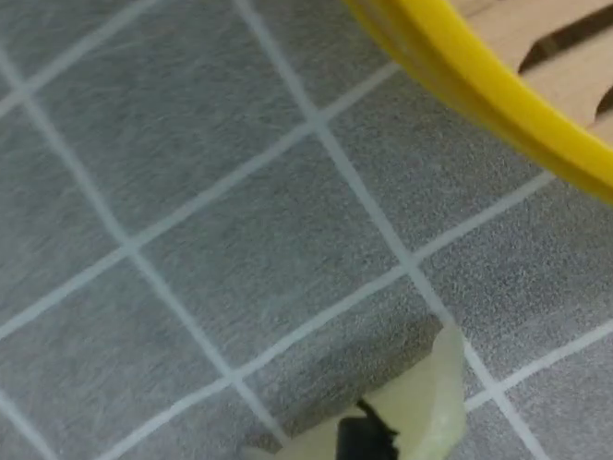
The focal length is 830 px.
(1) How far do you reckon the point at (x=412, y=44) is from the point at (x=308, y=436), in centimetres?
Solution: 10.9 cm
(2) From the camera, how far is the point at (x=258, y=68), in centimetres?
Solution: 17.4 cm
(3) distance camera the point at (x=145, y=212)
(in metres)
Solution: 0.180 m
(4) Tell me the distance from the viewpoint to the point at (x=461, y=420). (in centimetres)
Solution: 19.6 cm
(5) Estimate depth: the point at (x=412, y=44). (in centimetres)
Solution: 11.5 cm
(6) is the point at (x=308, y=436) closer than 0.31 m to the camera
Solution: Yes
